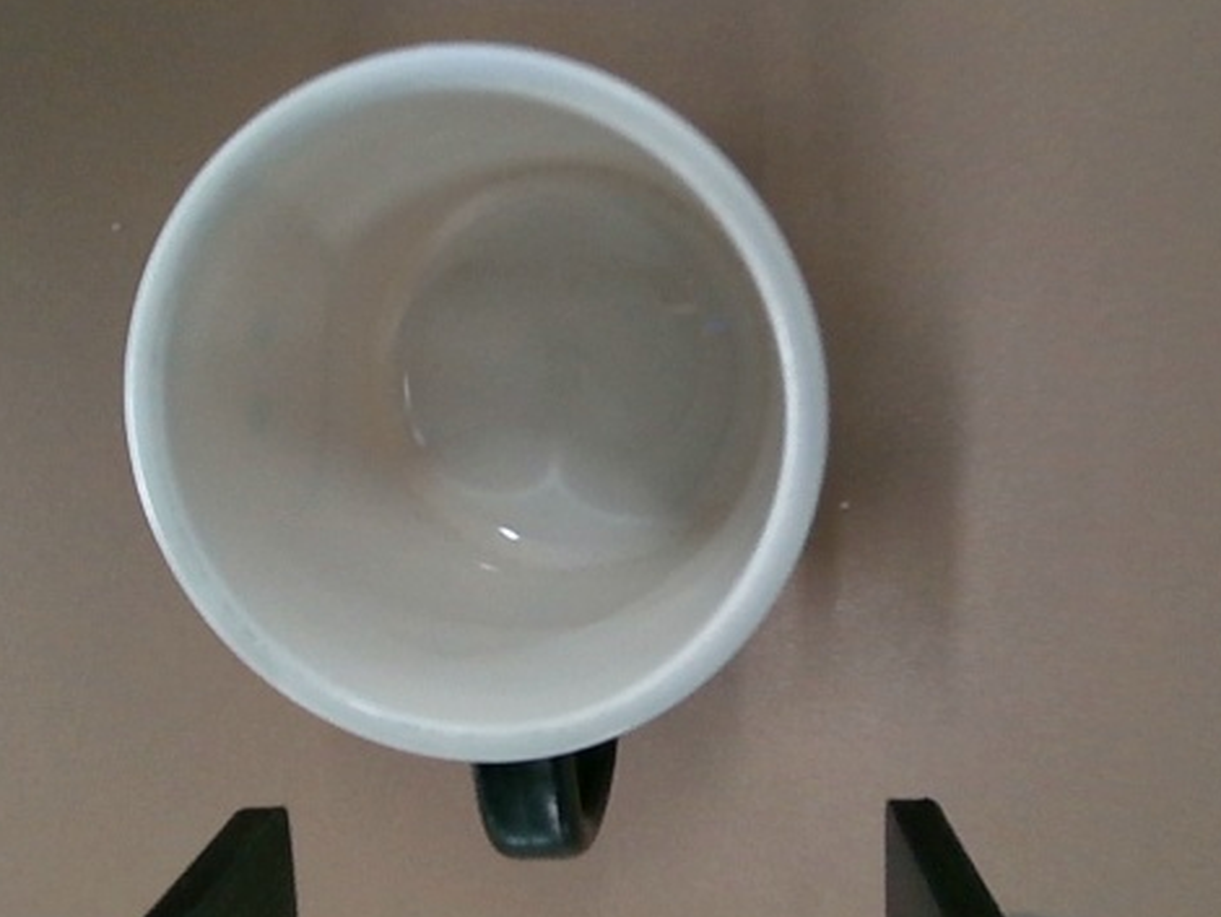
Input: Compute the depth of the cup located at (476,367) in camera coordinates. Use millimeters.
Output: 220 mm.
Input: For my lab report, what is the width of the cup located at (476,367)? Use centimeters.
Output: 9.8 cm.
